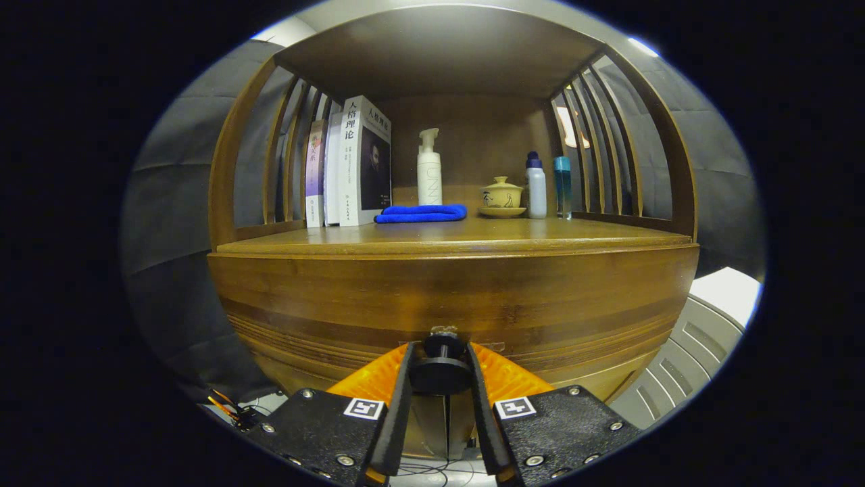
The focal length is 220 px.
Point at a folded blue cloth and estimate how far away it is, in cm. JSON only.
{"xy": [422, 214], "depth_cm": 33.8}
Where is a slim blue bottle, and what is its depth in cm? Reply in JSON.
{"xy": [562, 187], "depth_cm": 36.6}
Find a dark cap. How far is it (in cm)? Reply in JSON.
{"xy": [534, 161], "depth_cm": 34.0}
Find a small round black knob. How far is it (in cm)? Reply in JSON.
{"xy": [440, 370], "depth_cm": 11.1}
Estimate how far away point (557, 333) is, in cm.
14.8
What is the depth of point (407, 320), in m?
0.152
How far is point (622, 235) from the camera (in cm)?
15.6
